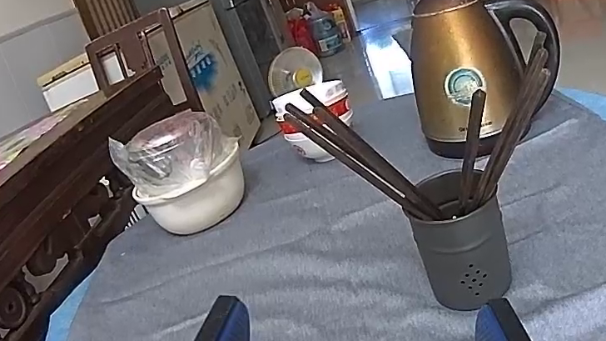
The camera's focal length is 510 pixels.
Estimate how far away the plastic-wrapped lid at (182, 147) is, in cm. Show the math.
Actual size ≈ 15.4 cm
Edge pixels: (135, 185), (216, 120)
Size in the image = √((216 - 135)² + (185 - 120)²) = 104 px
Distance from the camera = focal length × actual size / size in the image = 510 × 15.4 / 104 = 75.5 cm
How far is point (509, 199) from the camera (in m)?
0.561
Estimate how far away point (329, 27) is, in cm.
438.3
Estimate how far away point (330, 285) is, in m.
0.528
